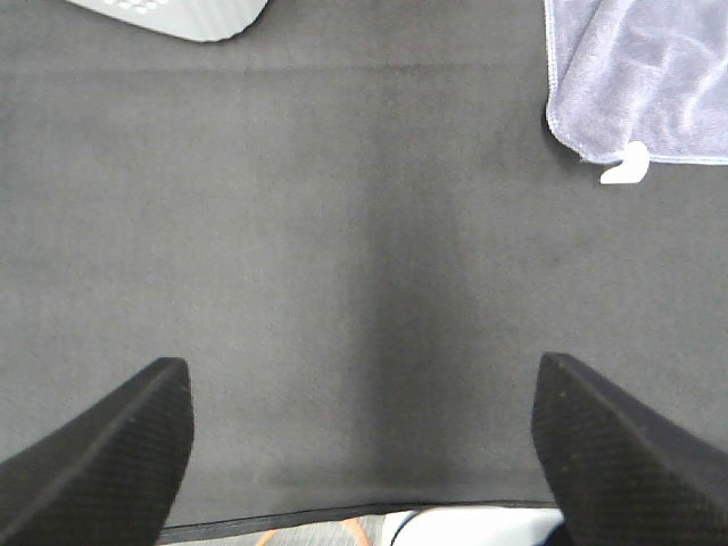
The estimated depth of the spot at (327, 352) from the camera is 34.1 cm.
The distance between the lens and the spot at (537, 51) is 37.5 cm.
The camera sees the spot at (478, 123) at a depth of 36.7 cm.
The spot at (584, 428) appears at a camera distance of 9.9 cm.
